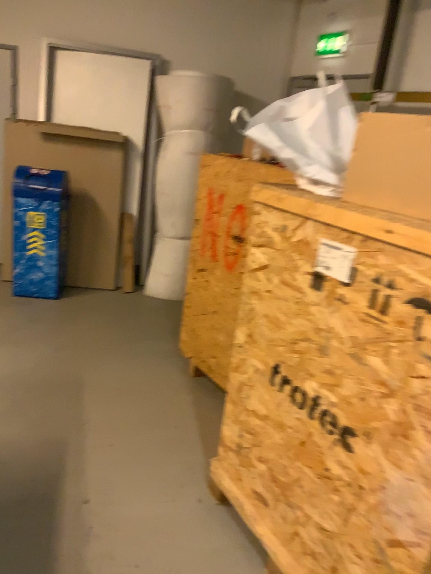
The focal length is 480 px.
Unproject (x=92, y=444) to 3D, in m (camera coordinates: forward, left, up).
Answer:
(2.35, 0.60, -0.80)

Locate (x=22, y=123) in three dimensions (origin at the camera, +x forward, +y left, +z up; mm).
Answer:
(4203, 1692, 1387)

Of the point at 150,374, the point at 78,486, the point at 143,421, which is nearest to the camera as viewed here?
the point at 78,486

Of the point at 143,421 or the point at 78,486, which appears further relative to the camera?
the point at 143,421

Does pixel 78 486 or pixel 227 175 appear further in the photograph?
pixel 227 175

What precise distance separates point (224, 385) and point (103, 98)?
9.73ft

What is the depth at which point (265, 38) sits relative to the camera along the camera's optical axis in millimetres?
4586

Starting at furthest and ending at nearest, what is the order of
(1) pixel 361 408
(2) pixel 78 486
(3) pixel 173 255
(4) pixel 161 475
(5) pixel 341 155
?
(3) pixel 173 255, (4) pixel 161 475, (2) pixel 78 486, (5) pixel 341 155, (1) pixel 361 408

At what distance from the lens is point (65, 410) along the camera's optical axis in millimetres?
2592

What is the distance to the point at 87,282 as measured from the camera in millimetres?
4508

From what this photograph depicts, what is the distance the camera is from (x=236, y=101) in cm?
468

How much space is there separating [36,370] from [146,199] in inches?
87.0

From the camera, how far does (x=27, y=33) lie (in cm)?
426

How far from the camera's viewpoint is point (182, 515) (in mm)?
1979

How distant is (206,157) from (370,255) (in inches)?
67.8

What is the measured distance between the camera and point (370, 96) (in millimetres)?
3736

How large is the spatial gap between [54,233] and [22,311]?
2.32 feet

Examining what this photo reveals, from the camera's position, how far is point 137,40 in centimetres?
438

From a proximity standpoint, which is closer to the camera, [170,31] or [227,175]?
[227,175]

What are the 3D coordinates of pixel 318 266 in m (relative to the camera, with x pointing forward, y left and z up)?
(1.47, -0.32, 0.04)

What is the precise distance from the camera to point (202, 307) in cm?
291

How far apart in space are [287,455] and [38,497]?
1.08 meters

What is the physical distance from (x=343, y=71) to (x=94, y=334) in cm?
299
